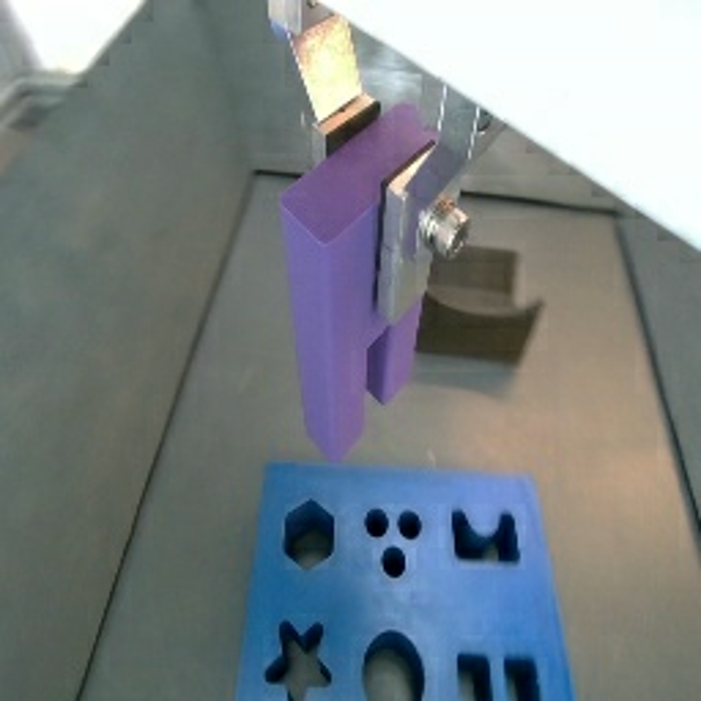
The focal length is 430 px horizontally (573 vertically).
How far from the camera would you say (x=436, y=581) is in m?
0.32

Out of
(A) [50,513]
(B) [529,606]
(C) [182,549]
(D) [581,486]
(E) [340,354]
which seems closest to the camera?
(E) [340,354]

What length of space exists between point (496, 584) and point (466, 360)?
207 mm

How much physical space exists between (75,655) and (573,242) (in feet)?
2.12

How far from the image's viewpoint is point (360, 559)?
331 millimetres

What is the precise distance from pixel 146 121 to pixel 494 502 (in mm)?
490

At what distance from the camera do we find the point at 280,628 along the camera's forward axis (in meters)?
0.31

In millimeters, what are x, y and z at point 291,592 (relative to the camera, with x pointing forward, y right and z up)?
(320, -38, -134)

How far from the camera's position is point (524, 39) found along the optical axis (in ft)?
0.22

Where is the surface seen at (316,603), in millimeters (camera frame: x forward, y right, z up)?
(316, -19, -139)

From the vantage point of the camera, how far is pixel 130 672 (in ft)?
1.11

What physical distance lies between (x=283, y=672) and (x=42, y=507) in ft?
0.70

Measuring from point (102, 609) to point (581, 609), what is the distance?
15.86 inches

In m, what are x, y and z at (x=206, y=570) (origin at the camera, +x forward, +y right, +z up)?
(0.376, -0.119, -0.144)

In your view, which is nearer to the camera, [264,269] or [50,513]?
[50,513]

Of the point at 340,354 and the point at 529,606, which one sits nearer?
the point at 340,354

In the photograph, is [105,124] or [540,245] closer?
[105,124]

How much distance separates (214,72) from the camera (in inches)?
24.40

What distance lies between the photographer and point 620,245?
57.3 centimetres

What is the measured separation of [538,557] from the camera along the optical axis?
0.33 m

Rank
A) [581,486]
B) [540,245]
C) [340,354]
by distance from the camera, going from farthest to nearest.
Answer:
[540,245], [581,486], [340,354]

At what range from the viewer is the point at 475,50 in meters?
0.07

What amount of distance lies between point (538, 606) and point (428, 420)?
169mm
